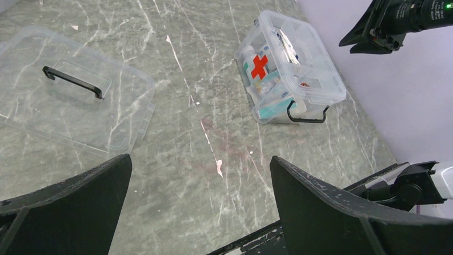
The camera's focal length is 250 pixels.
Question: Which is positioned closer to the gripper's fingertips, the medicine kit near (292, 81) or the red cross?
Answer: The medicine kit.

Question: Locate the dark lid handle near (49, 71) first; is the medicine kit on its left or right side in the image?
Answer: Right.

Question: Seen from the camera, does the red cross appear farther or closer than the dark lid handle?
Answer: Farther.

